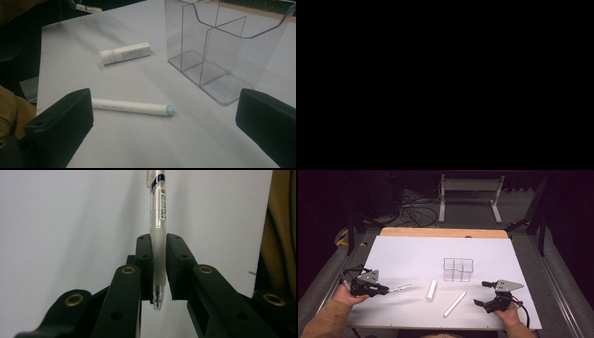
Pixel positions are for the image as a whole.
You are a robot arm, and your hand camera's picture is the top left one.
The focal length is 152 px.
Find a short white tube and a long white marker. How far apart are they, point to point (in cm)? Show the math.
Short white tube: pixel (126, 53), depth ≈ 26.8 cm
Long white marker: pixel (134, 106), depth ≈ 18.1 cm
Offset across the image ≈ 8.4 cm
Depth offset = 26.8 − 18.1 = 8.7 cm
Distance = √(offset across the image² + depth offset²) = √(8.4² + 8.7²) = 12.1 cm
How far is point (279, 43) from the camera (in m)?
0.269
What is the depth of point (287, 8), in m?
0.139
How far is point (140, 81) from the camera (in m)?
0.230
